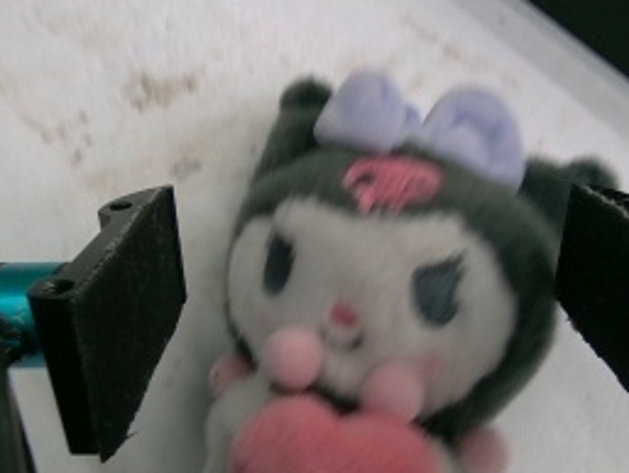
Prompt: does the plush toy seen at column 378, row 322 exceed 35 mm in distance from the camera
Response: yes

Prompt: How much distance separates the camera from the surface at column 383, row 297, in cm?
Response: around 8.5 cm

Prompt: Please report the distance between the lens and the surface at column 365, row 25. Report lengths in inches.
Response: around 7.4 in

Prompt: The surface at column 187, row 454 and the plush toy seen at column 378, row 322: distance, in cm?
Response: around 6.5 cm

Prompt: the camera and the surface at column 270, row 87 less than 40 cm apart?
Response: yes

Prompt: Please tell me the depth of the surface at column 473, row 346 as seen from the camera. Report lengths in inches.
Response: around 3.5 in

